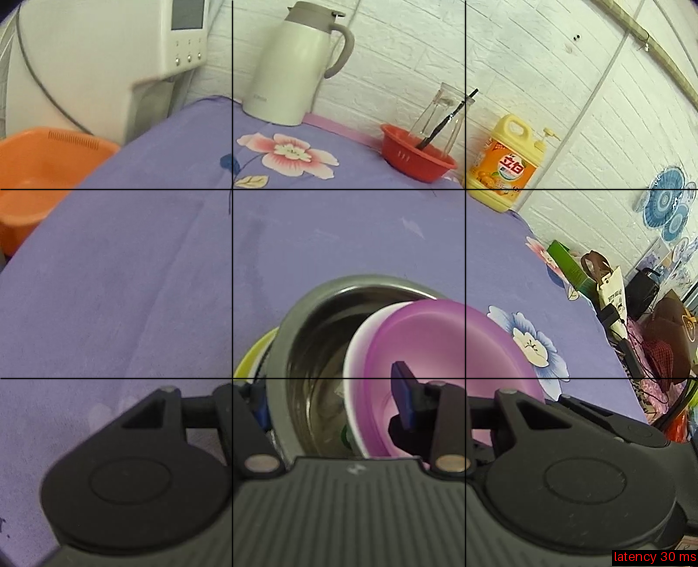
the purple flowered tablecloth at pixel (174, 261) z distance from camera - 22.4 cm
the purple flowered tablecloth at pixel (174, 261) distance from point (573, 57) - 99.5 cm
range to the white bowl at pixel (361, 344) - 12.9 cm
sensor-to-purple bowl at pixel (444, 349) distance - 16.5 cm
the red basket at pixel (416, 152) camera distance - 57.2 cm
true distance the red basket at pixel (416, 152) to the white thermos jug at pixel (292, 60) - 29.5 cm
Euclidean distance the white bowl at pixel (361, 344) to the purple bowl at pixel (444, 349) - 5.7 cm
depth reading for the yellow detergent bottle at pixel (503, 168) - 68.5 cm
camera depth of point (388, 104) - 67.4 cm
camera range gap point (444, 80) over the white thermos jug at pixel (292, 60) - 16.0 cm
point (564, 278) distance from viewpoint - 63.2 cm
